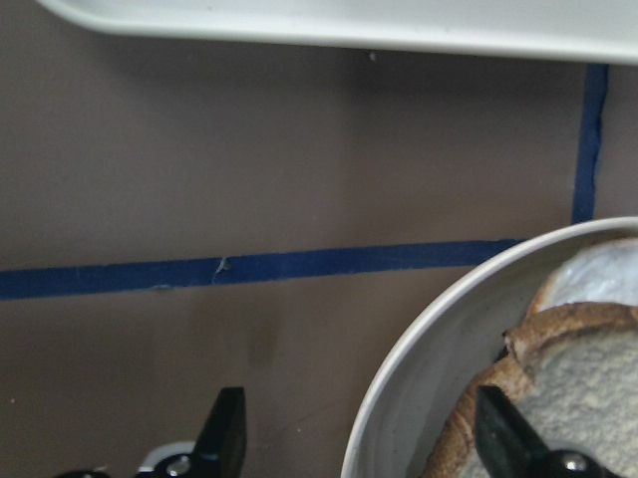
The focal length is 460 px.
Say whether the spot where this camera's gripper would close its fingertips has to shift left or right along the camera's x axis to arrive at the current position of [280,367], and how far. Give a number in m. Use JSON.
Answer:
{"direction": "left", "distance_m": 0.028}

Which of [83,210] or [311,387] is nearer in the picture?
[83,210]

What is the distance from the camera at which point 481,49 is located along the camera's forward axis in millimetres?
153

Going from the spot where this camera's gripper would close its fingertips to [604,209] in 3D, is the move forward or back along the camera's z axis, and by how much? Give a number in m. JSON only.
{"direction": "forward", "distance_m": 0.024}

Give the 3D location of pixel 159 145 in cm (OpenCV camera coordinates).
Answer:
(-5.2, -3.1, 15.0)

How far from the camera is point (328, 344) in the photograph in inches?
6.92

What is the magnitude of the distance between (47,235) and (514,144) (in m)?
0.165

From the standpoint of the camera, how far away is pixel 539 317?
0.496ft

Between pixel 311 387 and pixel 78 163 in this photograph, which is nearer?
pixel 78 163

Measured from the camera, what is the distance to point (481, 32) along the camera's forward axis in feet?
0.517

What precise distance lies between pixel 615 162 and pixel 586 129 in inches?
0.75

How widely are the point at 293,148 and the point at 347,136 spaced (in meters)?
0.019

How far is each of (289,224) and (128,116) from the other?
0.063 metres

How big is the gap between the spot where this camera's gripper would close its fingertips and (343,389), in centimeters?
2.2

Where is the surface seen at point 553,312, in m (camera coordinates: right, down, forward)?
(0.075, 0.023, 0.149)

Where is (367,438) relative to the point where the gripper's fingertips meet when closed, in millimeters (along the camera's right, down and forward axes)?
(4, 13, 5)

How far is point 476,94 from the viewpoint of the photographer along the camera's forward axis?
16.4cm

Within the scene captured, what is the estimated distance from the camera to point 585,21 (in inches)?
6.44

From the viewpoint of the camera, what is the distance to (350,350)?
17.8 cm

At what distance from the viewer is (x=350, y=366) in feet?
0.589

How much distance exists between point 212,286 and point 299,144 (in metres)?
0.058

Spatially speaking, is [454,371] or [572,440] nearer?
[572,440]

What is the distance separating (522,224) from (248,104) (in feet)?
0.368

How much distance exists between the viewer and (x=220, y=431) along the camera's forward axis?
4.81 inches

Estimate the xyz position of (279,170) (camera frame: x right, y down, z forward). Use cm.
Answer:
(-1.4, -2.4, 15.8)
